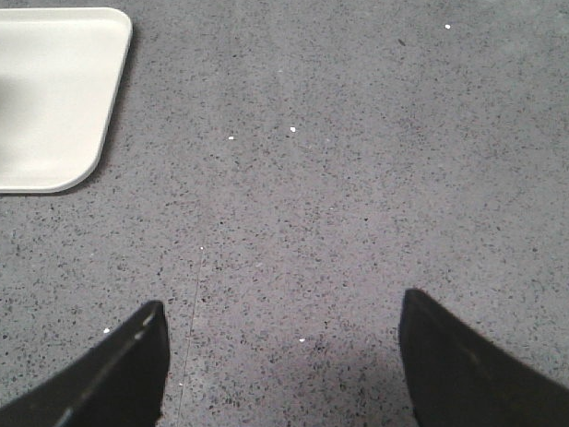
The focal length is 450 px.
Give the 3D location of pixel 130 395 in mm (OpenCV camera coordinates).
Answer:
(-29, 35, 88)

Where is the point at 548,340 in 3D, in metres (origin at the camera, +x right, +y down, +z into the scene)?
(0.166, 0.080, 0.291)

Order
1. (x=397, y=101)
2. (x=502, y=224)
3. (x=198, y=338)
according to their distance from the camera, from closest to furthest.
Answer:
(x=198, y=338) → (x=502, y=224) → (x=397, y=101)

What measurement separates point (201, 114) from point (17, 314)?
0.677 feet

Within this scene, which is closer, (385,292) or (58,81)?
(385,292)

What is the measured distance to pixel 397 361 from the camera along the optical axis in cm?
28.5

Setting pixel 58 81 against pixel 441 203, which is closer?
pixel 441 203

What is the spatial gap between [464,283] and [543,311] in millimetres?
51

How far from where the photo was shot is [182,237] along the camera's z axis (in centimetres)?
33.1

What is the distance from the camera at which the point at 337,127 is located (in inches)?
15.16

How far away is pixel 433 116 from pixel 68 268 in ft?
1.025

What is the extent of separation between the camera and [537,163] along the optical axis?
36.3 cm

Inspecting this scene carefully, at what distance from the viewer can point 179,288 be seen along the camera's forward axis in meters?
0.311

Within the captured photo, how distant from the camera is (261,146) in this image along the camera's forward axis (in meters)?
0.376

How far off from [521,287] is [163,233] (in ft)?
0.822

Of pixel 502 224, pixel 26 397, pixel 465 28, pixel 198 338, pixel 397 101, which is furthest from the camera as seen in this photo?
pixel 465 28

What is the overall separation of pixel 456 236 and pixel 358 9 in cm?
27.1

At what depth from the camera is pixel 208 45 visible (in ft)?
1.450

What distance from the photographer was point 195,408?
10.70 inches

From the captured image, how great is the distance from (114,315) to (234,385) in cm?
9.3

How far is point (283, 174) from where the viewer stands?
0.360 m

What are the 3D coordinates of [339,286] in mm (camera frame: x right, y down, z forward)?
(38, 50, 310)

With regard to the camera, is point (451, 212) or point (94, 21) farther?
point (94, 21)
